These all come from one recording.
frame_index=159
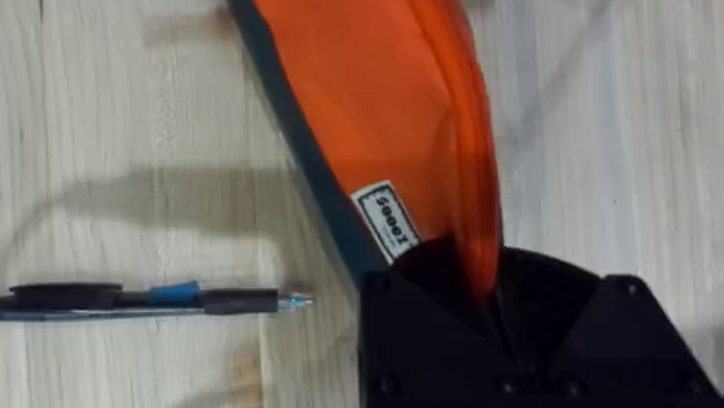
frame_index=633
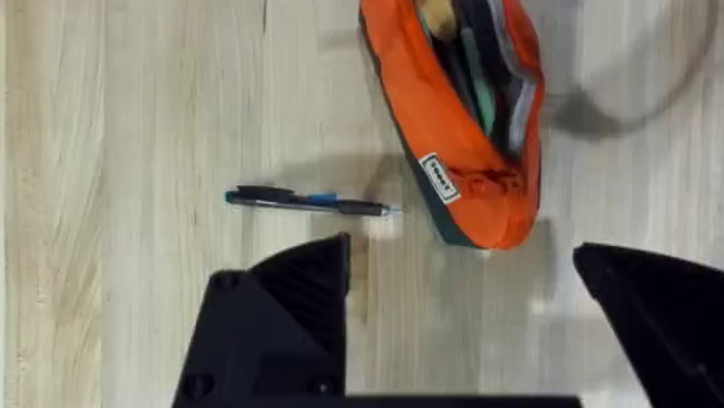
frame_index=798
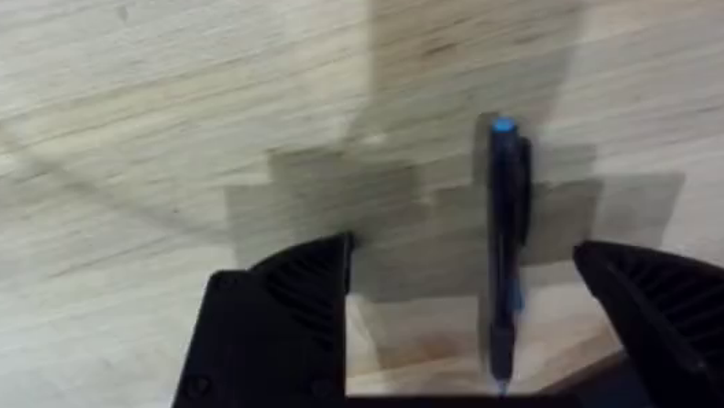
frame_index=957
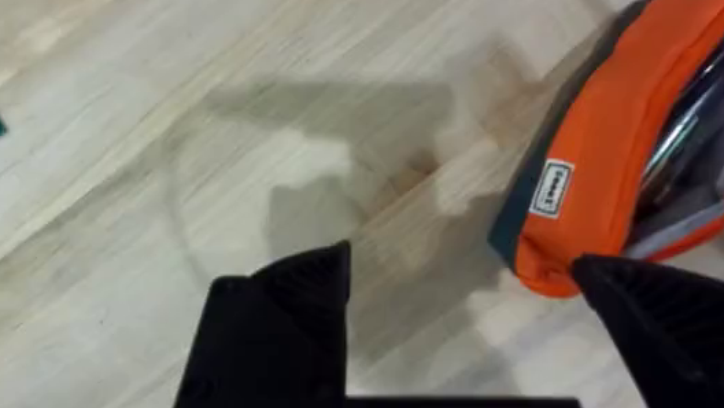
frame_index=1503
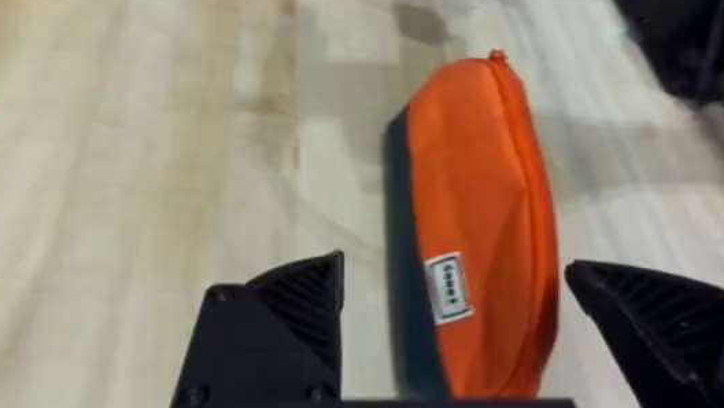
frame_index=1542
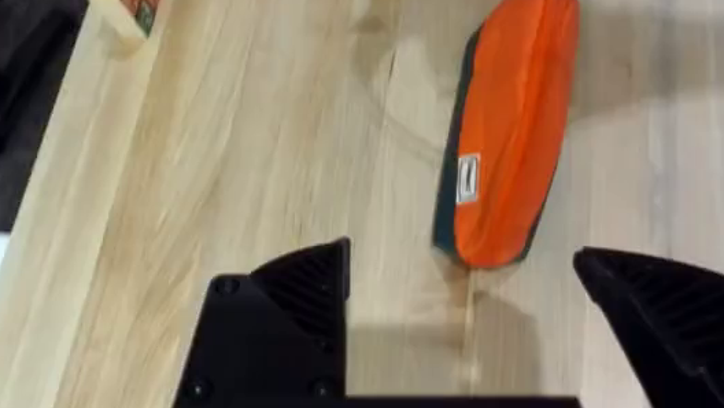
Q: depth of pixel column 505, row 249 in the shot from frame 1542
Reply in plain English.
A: I'd estimate 14.8 in.
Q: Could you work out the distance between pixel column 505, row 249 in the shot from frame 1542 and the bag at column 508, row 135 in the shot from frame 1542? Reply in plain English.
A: Roughly 3.3 in in a straight line.
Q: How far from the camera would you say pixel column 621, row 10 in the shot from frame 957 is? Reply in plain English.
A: Somewhere near 14.3 in.
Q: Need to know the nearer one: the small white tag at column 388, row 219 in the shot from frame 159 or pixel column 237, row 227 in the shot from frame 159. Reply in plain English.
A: That's the small white tag at column 388, row 219 in the shot from frame 159.
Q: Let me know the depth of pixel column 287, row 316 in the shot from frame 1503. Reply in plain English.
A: Approximately 5.8 in.
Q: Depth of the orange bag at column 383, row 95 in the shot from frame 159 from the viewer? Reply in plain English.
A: Somewhere near 7.4 in.
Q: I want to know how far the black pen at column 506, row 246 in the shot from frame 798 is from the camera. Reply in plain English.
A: 8.0 in, roughly.
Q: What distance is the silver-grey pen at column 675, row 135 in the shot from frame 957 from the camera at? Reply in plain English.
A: 13.3 in, roughly.
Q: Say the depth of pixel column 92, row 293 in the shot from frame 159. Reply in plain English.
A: It's about 8.9 in away.
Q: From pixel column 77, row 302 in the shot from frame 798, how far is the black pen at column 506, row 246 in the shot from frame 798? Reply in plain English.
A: They're about 7.1 in apart.
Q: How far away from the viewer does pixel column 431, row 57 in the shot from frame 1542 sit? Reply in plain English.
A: About 18.5 in.
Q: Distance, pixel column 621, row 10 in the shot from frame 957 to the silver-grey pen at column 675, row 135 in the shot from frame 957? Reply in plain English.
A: Best guess: 3.8 in.
